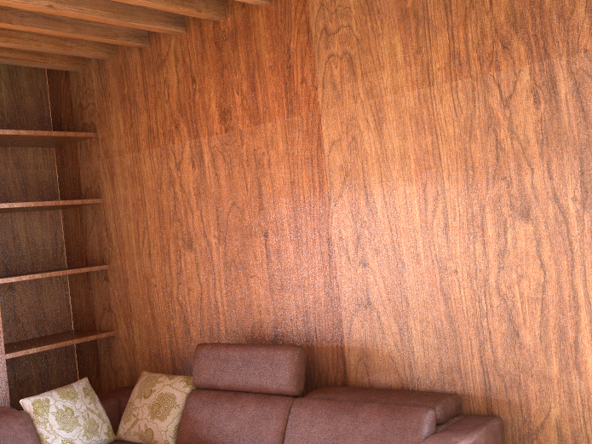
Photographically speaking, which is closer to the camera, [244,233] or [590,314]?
[590,314]

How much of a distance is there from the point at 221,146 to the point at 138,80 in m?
0.71

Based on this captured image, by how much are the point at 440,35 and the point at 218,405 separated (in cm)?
184

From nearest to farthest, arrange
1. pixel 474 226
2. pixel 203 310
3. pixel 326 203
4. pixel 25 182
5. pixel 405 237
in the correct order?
pixel 474 226, pixel 405 237, pixel 326 203, pixel 203 310, pixel 25 182

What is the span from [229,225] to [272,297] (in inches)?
16.7

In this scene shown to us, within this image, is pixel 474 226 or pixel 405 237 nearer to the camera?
pixel 474 226

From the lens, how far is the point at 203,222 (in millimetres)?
3801

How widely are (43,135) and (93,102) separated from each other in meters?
0.39

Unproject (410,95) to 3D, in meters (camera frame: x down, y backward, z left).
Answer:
(-0.50, -3.03, -0.46)

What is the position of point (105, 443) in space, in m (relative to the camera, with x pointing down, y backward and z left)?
(1.07, -3.63, 0.92)

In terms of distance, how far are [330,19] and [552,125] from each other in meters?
1.08

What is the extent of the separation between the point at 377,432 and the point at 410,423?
0.46 feet

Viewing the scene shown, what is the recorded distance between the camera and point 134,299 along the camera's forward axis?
418 cm

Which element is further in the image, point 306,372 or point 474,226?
point 306,372

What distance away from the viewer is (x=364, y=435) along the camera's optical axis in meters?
2.86

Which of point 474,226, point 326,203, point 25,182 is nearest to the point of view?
point 474,226

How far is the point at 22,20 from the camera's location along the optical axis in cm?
338

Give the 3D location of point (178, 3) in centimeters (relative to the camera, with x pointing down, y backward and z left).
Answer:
(-98, -338, 53)

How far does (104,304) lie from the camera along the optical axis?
4.34 metres

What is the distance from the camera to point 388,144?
10.2 feet

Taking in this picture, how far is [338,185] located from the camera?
3274 mm

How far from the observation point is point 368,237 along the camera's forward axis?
126 inches

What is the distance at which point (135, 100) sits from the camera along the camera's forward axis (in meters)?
4.06
